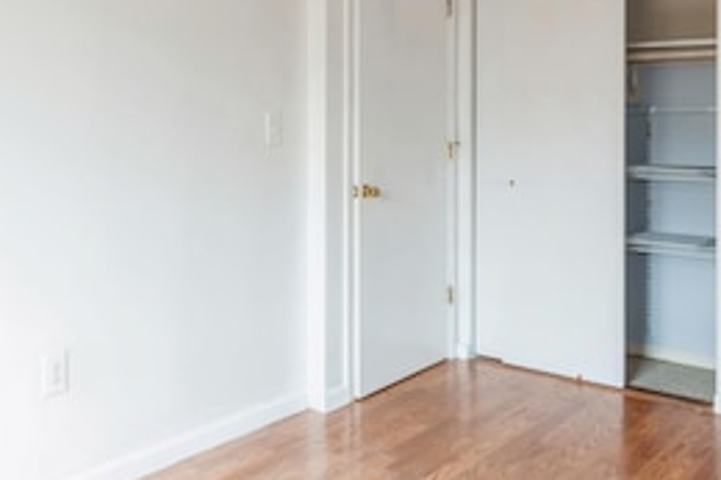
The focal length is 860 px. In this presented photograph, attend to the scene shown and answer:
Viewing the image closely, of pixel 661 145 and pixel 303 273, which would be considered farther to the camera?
pixel 661 145

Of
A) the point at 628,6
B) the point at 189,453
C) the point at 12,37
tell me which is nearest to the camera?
the point at 12,37

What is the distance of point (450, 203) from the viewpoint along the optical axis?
13.9 feet

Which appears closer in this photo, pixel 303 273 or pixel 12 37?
pixel 12 37

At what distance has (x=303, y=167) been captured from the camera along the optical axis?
11.4 ft

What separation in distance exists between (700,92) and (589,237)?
3.12 ft

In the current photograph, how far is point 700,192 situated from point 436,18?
1531 millimetres

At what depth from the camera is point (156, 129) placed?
9.25 feet

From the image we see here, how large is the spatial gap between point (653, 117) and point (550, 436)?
179 centimetres

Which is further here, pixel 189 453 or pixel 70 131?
pixel 189 453

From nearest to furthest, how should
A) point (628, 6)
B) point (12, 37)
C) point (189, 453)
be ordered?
point (12, 37) < point (189, 453) < point (628, 6)

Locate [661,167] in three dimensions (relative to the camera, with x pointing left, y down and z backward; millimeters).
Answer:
(-1388, -351, -4070)

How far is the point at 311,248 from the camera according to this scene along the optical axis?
3.52 meters

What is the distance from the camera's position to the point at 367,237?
3.71 meters

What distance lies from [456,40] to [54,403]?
8.30 feet

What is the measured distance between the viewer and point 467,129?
4.21 meters

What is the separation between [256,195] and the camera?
326cm

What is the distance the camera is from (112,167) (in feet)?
8.80

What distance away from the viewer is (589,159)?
12.8ft

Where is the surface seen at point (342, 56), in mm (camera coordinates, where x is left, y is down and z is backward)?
(78, -761, -3478)

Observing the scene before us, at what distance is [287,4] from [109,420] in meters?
1.67

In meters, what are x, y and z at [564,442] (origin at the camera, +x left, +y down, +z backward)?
(-0.74, 0.73, -3.34)

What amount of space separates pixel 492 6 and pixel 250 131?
1.58 meters
